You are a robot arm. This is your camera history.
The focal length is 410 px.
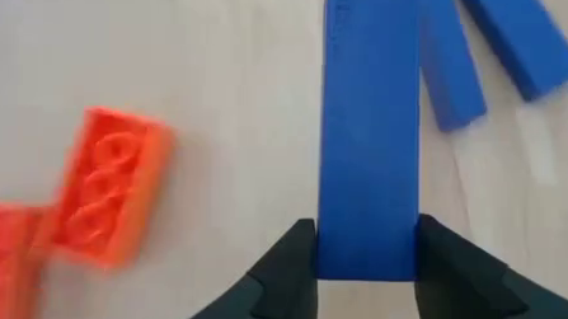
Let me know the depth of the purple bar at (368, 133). 99 millimeters
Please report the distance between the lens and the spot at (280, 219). 193 millimeters
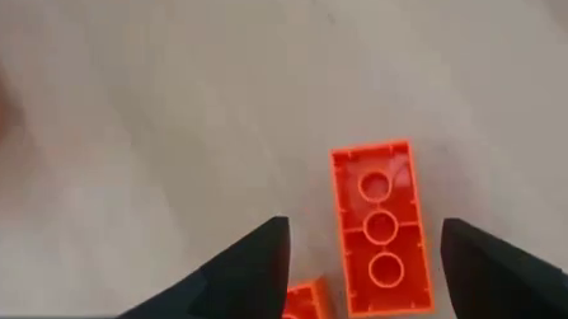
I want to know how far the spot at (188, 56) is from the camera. 215 millimeters
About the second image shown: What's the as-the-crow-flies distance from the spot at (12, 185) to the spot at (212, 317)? 219 millimeters
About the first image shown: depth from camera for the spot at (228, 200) 198 millimeters
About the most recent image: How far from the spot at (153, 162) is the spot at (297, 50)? 90 millimeters
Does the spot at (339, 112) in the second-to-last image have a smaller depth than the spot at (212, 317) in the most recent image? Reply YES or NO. NO
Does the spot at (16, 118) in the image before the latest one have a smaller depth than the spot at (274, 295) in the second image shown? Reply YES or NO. NO
